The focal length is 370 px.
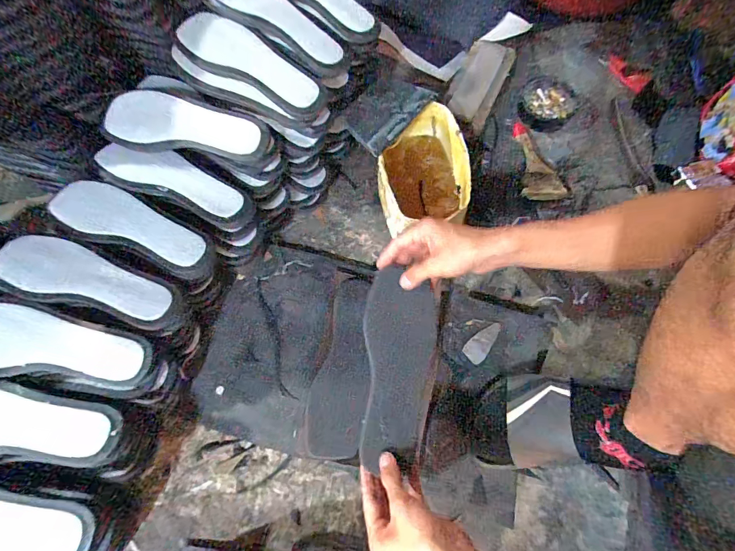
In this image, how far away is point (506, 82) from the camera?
2.201ft

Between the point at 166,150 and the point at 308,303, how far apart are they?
29.7cm

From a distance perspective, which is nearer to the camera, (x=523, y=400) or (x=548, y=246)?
(x=548, y=246)

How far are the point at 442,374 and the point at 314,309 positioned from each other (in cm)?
21.6

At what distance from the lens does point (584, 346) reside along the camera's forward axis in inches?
21.82

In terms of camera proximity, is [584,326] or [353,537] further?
[584,326]

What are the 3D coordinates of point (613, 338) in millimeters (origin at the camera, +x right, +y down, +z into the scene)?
(364, 93, 550)

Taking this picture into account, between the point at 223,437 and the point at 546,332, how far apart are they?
0.50 meters

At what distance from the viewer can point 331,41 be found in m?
0.52

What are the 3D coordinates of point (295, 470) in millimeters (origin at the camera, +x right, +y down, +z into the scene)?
(-98, 266, 508)

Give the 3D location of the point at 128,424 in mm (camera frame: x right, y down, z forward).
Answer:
(-302, 188, 468)

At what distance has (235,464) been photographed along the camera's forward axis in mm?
512

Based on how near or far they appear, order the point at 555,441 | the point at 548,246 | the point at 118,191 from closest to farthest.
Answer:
the point at 548,246, the point at 555,441, the point at 118,191

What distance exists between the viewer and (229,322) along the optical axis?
0.56 meters

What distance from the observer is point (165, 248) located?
485 millimetres

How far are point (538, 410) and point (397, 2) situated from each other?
107.8 cm

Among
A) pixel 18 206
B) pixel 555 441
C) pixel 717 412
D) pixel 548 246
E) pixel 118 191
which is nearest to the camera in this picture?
pixel 717 412

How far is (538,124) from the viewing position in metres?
0.68

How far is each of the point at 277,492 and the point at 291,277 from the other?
30.4 centimetres

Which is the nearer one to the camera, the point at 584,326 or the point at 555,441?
the point at 555,441

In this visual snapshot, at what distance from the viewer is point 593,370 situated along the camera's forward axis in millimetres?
545

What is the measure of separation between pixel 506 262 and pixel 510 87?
0.43 meters

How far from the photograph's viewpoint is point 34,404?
0.42 m
